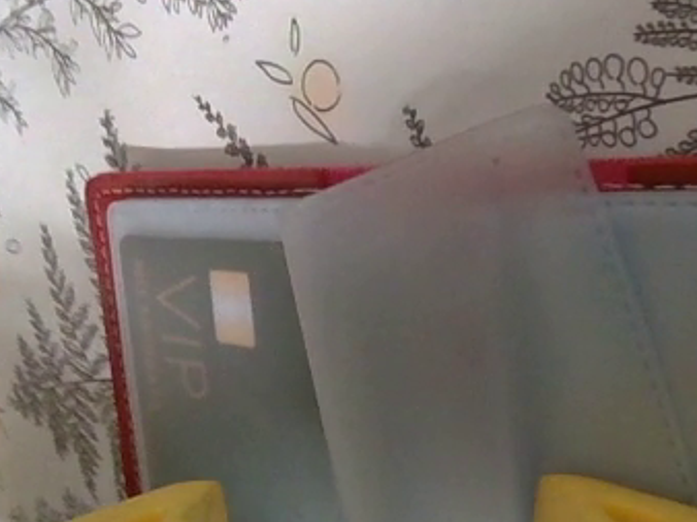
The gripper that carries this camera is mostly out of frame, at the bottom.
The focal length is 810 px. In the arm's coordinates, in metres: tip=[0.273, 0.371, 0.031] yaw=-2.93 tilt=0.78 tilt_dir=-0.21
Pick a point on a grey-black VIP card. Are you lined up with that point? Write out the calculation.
Grey-black VIP card: pixel (219, 368)
Where the gripper would land, going straight down: (404, 503)
Error right in the picture ≈ -0.037 m
Error up in the picture ≈ 0.008 m
Picture right, in the arm's axes = (cos(yaw), sin(yaw)) = (cos(-2.93), sin(-2.93)) = (-0.978, -0.210)
Picture up, in the arm's axes = (-sin(yaw), cos(yaw)) = (0.210, -0.978)
Move = error right * picture right + error up * picture up = -0.037 * (-0.978, -0.210) + 0.008 * (0.210, -0.978) = (0.038, 0.000) m
Target = tip + move = (0.273, 0.371) + (0.038, 0.000) = (0.311, 0.371) m
Distance to move = sqrt(0.038^2 + 0.000^2) = 0.038 m
Lined up (within 0.02 m)? 0.038 >= 0.02, so no
